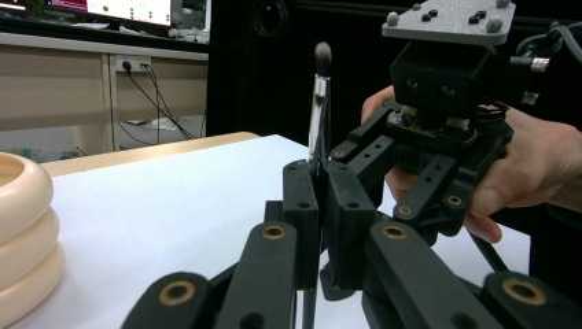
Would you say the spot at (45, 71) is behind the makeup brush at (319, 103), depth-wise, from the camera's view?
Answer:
Yes
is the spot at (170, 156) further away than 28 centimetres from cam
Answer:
Yes
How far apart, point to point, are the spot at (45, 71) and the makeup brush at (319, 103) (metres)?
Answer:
approx 1.627 metres
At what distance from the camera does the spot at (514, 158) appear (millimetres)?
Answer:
The camera is 164 millimetres from the spot at (514, 158).
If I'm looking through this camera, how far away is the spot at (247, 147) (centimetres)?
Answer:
The depth is 59.9 centimetres.
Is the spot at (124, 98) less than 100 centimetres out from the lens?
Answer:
No
